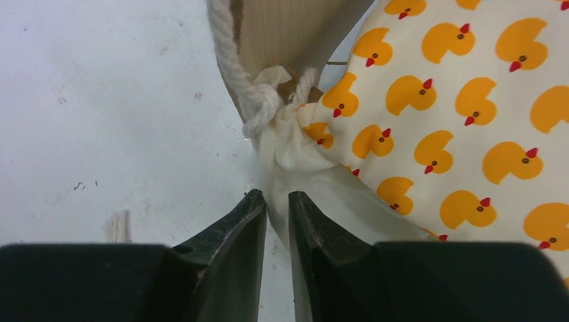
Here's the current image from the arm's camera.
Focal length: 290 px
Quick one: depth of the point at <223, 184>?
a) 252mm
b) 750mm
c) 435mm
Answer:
a)
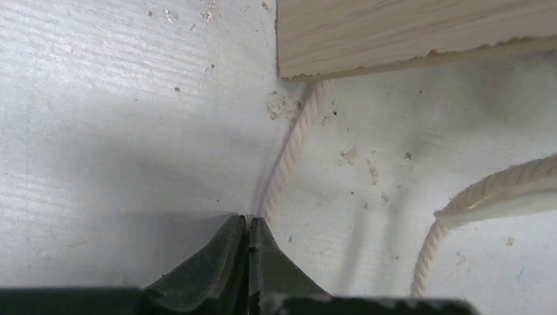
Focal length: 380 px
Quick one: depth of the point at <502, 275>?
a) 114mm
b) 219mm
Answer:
b)
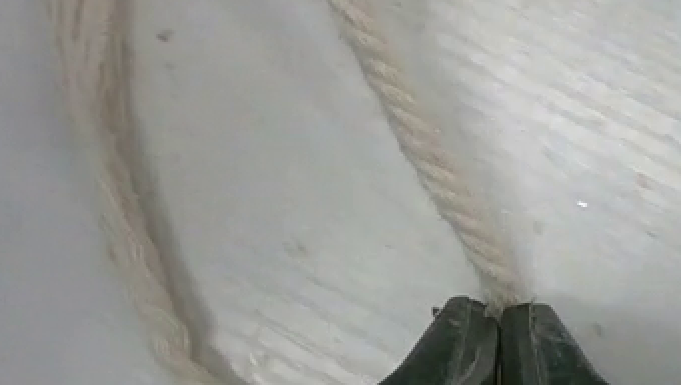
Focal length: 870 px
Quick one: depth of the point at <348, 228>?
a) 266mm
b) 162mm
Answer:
b)
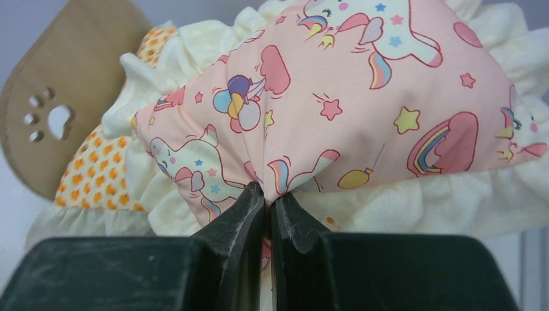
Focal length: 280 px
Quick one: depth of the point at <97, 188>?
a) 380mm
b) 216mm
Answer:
a)
